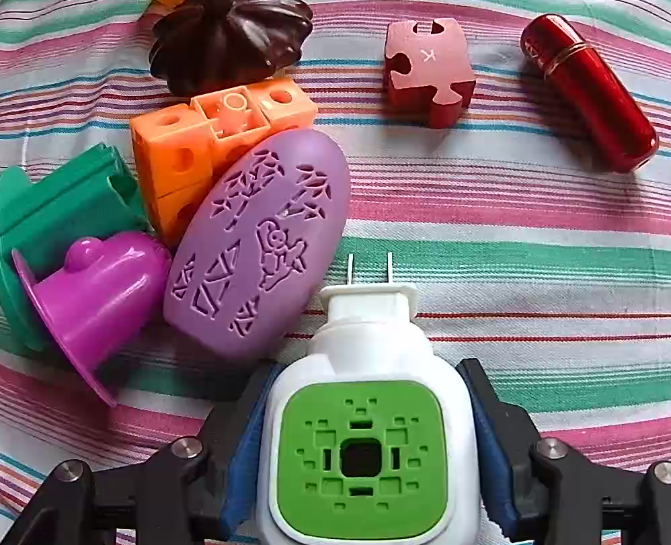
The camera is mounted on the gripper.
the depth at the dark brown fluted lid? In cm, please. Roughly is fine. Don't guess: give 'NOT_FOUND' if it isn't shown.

12

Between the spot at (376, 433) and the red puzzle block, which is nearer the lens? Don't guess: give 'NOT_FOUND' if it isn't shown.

spot at (376, 433)

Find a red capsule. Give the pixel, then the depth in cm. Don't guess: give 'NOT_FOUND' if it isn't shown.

(589, 102), 12 cm

